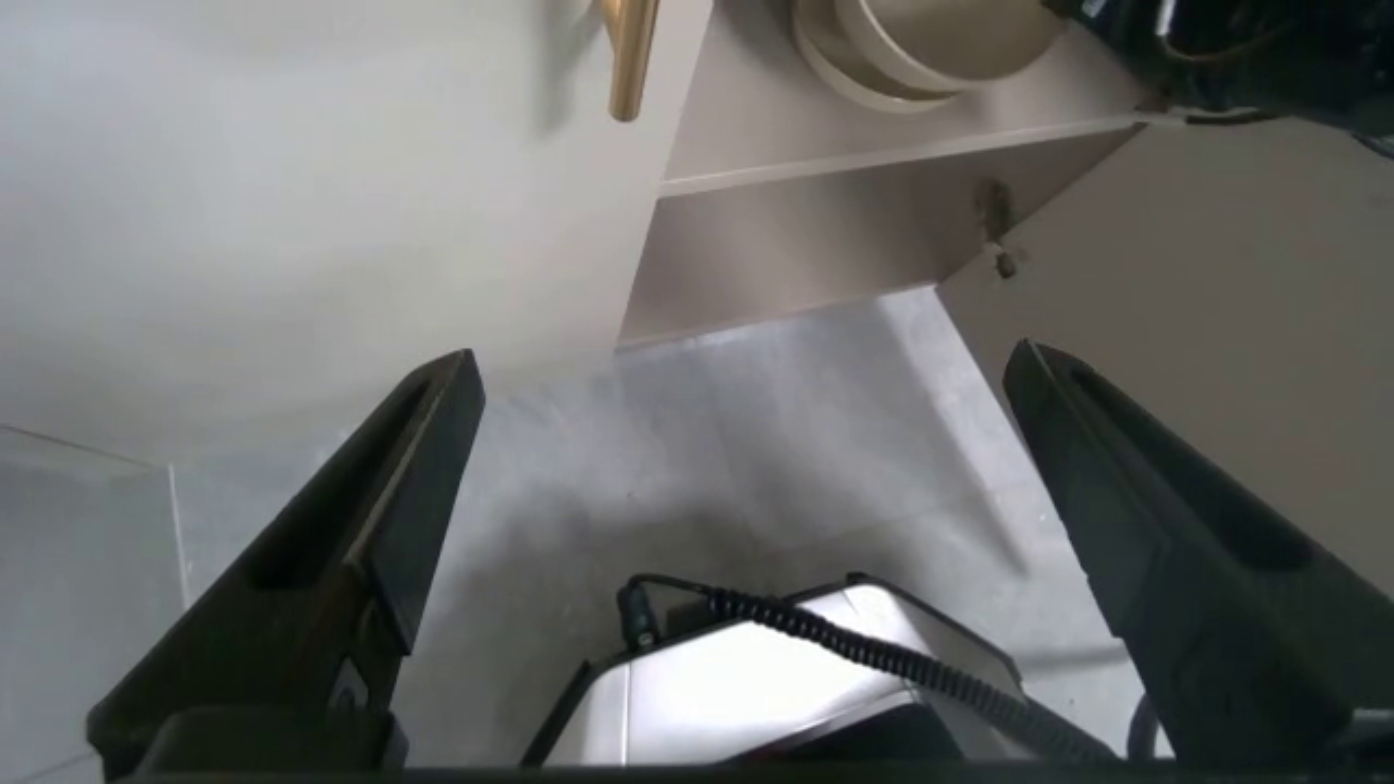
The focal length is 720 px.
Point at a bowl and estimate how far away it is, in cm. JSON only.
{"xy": [946, 44], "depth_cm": 44.0}
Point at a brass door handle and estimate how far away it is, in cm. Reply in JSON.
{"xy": [632, 55], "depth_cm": 24.0}
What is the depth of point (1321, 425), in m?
0.481
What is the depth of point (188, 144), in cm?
24.3
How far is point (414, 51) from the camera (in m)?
0.233
